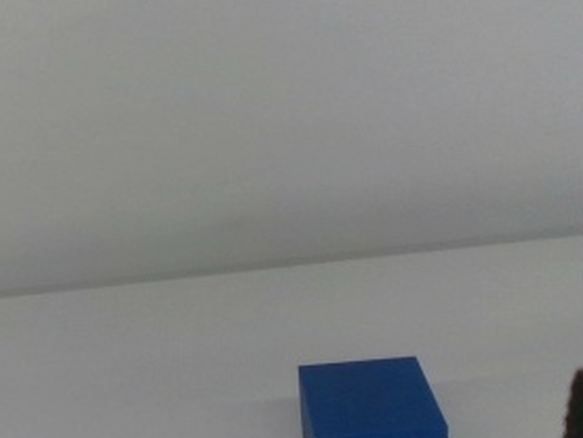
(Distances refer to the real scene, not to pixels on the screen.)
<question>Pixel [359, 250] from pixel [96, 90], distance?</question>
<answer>21.2 centimetres</answer>
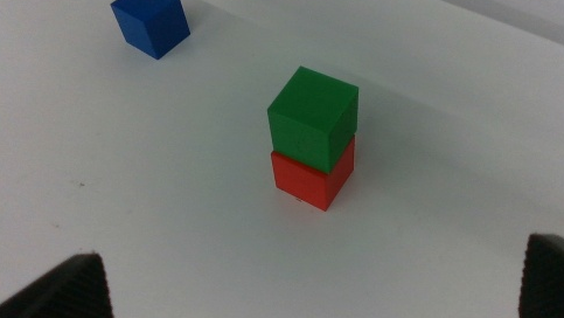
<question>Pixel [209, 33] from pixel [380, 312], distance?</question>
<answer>34.5 centimetres</answer>
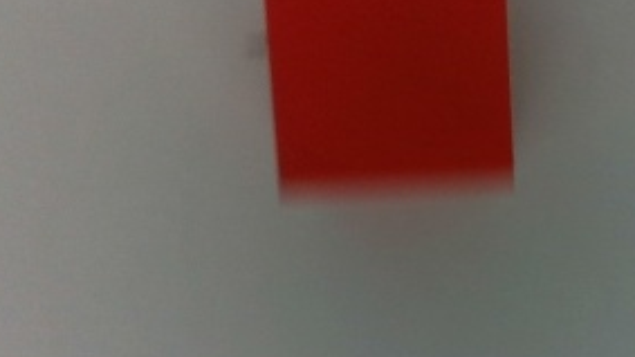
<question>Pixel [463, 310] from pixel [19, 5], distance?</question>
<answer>13.6 centimetres</answer>
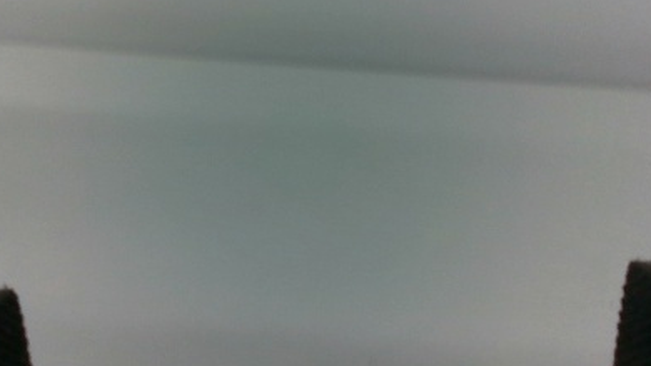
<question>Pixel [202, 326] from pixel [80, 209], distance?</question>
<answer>11.6 centimetres</answer>
